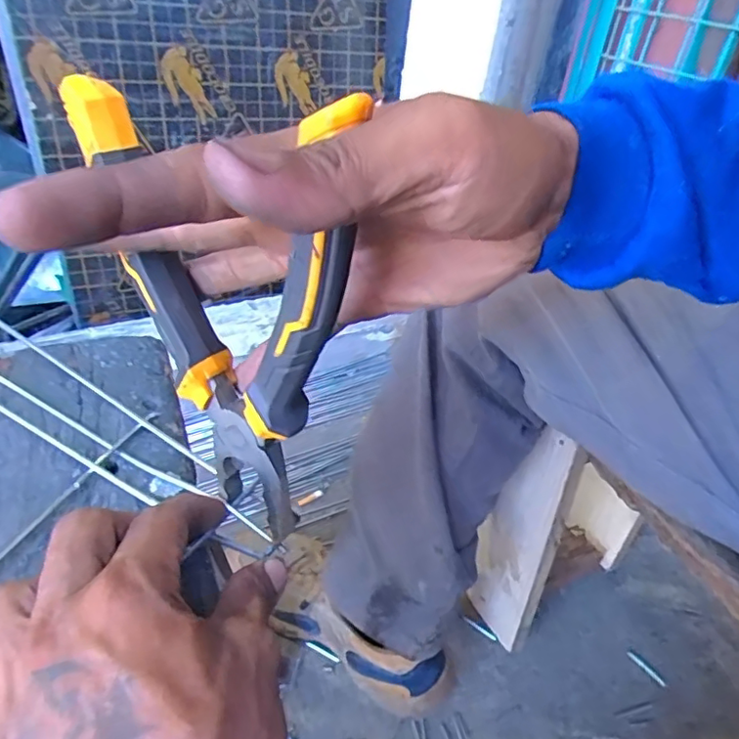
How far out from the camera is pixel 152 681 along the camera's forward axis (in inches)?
6.22

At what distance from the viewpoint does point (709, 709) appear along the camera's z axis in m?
0.616

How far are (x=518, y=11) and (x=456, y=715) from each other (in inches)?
32.73

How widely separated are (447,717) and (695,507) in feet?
1.366

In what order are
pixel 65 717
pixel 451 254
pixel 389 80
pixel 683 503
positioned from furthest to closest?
pixel 389 80 → pixel 683 503 → pixel 451 254 → pixel 65 717

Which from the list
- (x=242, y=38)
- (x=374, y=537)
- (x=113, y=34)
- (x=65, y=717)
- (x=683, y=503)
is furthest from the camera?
(x=242, y=38)

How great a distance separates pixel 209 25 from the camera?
85.2 cm

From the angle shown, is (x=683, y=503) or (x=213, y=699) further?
(x=683, y=503)

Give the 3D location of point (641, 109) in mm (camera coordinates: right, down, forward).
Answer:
(97, -93, 205)

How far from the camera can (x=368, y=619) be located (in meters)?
0.531

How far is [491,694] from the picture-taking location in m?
0.604

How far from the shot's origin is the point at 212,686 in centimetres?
16.3

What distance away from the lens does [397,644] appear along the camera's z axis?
0.533 m

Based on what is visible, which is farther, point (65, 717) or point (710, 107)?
point (710, 107)

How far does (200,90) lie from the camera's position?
882 mm

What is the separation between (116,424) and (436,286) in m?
0.198

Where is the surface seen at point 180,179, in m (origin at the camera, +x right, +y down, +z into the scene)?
(-0.049, -0.050, 0.149)

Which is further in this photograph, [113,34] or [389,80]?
[389,80]

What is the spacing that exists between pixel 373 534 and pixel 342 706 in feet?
0.723

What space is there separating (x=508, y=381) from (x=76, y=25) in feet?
2.546

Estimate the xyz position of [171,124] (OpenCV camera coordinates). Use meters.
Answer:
(-0.305, -0.377, 0.882)

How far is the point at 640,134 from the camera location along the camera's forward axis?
0.673 ft

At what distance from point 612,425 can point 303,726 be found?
450 mm
